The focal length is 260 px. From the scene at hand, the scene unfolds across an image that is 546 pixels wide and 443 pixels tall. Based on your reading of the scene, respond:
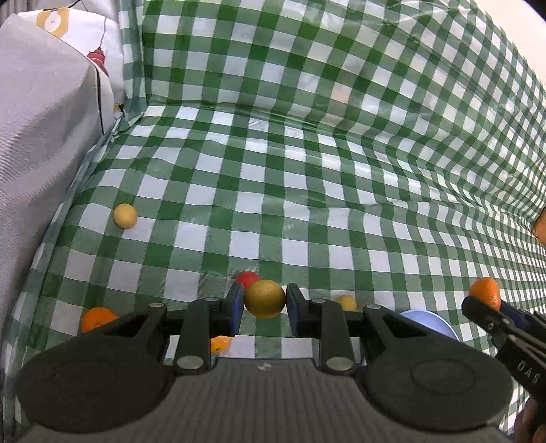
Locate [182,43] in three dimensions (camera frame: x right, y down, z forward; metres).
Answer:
(-0.132, -0.287, 0.304)

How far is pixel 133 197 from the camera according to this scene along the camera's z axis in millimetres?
277

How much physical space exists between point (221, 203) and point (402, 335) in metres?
0.263

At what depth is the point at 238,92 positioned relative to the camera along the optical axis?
37.9 centimetres

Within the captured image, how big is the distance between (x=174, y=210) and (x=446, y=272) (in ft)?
1.423

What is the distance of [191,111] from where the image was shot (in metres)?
0.392

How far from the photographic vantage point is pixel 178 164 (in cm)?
32.1

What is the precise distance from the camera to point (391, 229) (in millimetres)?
364

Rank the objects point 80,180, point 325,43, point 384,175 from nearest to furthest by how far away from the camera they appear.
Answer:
point 80,180
point 325,43
point 384,175

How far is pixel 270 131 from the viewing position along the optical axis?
16.09 inches

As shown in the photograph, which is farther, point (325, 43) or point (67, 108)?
point (325, 43)

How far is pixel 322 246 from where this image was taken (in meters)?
0.317

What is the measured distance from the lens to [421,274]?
13.09 inches

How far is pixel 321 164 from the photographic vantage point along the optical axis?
39.6 cm

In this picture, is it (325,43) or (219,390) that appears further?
(325,43)

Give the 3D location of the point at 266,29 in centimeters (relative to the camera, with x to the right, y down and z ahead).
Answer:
(-0.1, -30.2, 30.0)

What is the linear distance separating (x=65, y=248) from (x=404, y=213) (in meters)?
0.486

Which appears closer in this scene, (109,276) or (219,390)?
(219,390)

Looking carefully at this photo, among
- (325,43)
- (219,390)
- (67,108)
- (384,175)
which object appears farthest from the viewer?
(384,175)

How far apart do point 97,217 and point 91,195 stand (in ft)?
0.113

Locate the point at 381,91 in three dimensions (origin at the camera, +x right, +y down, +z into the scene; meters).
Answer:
(0.208, -0.247, 0.379)

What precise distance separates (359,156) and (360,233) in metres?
0.169

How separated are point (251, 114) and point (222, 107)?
5.2cm
